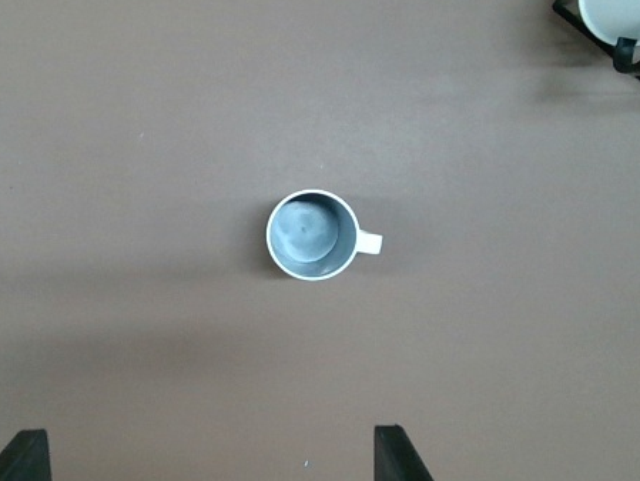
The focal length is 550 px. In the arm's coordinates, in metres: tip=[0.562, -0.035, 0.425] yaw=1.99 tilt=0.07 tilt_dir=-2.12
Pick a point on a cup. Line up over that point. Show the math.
Cup: pixel (314, 236)
Going straight down, the gripper lands at: (253, 268)
Gap right in the image ≈ 0.066 m
Gap up in the image ≈ 0.033 m
Image right, in the arm's axes = (cos(yaw), sin(yaw)) = (cos(1.99), sin(1.99)) = (-0.407, 0.913)
Image up, in the arm's axes = (-sin(yaw), cos(yaw)) = (-0.913, -0.407)
Move = gap right × image right + gap up × image up = 0.066 × (-0.407, 0.913) + 0.033 × (-0.913, -0.407) = (-0.057, 0.047) m
Target = tip + move = (0.562, -0.035) + (-0.057, 0.047) = (0.505, 0.012) m
Distance to move = √((-0.057)² + 0.047²) = 0.074 m
Lined up to begin with (within 0.02 m)? 0.074 ≥ 0.02, so no
